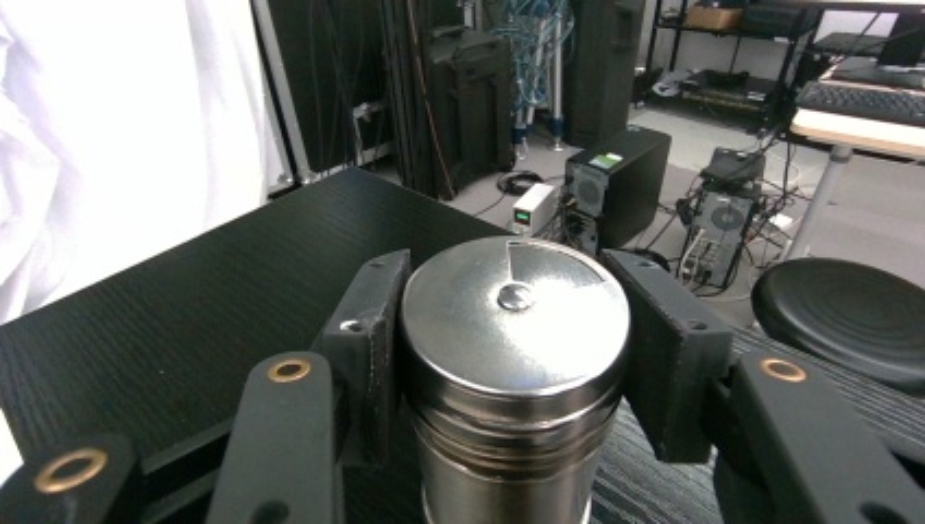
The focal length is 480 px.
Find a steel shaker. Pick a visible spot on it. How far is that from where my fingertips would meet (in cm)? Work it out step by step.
Where the fingertips would meet: pixel (499, 288), depth ≈ 11.2 cm
Steel shaker: pixel (513, 361), depth ≈ 7.1 cm
Forward = object depth − fingertip depth = 7.1 − 11.2 = -4.1 cm
Right of the fingertips ≈ -0.1 cm
Down from the fingertips ≈ 0.9 cm
Distance = √(forward² + right² + down²) = √((-4.1)² + (-0.1)² + 0.9²) = 4.2 cm
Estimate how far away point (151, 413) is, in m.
0.162
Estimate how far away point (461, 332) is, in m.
0.076
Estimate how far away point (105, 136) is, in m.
1.359
